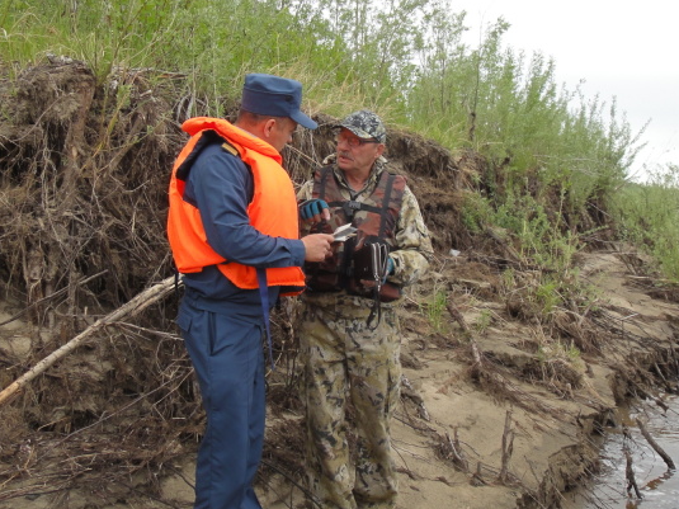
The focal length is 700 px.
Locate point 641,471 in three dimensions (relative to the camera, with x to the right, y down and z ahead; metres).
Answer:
(2.60, 1.86, 6.15)

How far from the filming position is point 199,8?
5.14m

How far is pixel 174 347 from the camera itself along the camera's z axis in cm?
422

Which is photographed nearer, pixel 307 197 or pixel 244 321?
pixel 244 321

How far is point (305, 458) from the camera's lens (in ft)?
12.9

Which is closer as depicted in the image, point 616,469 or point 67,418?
point 67,418

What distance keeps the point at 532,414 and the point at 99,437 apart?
12.0ft

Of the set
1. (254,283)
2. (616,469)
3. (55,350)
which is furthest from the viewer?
(616,469)

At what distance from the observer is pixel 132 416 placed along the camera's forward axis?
13.1 ft

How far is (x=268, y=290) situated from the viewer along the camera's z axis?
3038 millimetres

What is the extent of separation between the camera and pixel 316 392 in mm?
3639

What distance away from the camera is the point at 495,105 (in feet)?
35.3

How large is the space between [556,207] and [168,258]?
8278mm

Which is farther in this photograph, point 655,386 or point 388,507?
point 655,386

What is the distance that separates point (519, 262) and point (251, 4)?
15.2 ft

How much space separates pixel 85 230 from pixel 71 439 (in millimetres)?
1236

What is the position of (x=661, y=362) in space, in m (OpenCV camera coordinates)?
(3.86, 1.29, 8.50)

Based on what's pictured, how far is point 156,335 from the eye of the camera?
4.21m

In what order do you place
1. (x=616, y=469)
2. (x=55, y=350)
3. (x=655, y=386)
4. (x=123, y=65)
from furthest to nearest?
1. (x=655, y=386)
2. (x=616, y=469)
3. (x=123, y=65)
4. (x=55, y=350)

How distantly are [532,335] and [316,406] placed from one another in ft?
13.5

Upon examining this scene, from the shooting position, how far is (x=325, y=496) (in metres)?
3.67

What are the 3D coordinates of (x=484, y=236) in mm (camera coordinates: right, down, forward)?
(1909, -239, 9277)

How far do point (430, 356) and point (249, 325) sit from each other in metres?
3.60
